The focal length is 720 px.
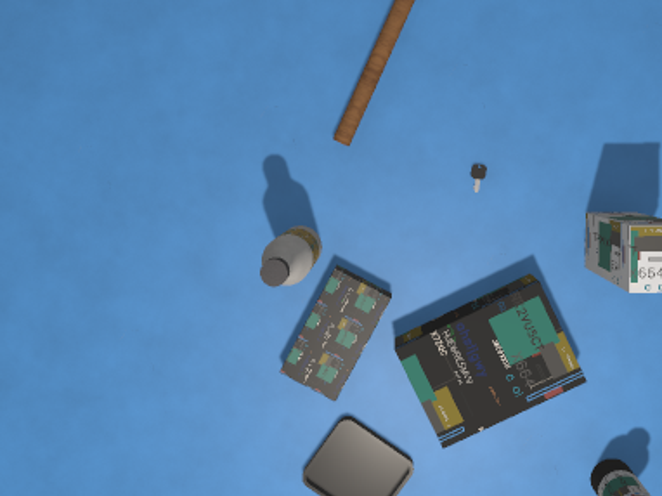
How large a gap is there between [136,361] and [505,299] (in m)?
0.528

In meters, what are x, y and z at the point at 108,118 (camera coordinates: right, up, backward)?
(-0.308, 0.180, -1.022)

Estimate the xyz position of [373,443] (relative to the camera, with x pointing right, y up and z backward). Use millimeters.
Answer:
(62, -278, -1045)

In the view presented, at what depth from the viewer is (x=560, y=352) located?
0.943 metres

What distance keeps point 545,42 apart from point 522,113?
101mm

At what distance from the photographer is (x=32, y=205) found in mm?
1047

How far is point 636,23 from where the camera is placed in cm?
94.4

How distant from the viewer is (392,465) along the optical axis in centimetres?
104.7

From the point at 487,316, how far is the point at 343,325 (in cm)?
19.5

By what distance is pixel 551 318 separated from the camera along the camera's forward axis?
0.938 m

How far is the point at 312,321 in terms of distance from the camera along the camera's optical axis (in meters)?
0.996

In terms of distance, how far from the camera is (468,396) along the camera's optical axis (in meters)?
0.960

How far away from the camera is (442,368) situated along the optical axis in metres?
0.959
